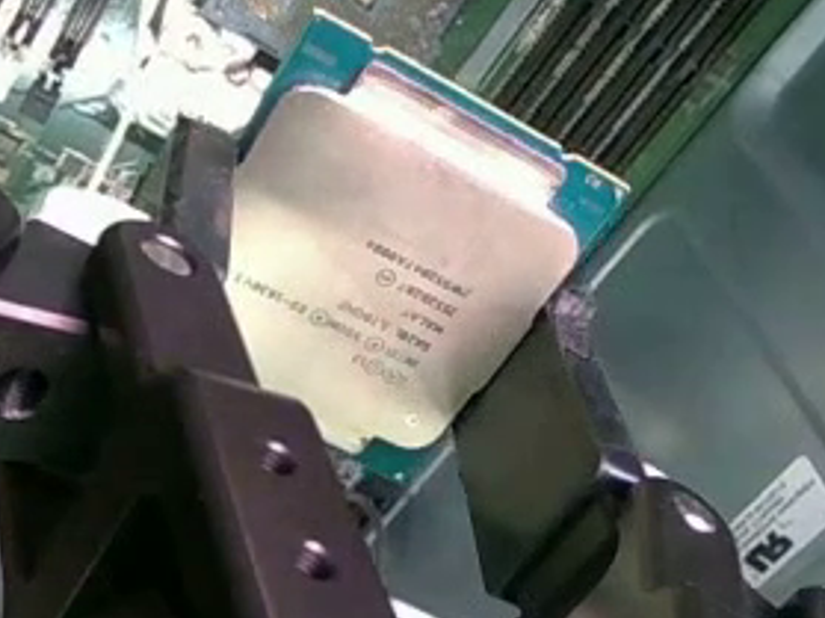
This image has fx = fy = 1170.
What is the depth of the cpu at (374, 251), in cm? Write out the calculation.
Actual span ≈ 4.3 cm
Endpoints: (234, 169), (520, 336)
Span in pixels = √((520 - 234)² + (336 - 169)²) = 331 px
Distance from the camera = focal length · actual span / span in pixels = 1170 · 4.3 / 331 = 15.2 cm
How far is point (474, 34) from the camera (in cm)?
26.7
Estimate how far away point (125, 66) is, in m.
0.270
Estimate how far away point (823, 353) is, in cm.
21.4
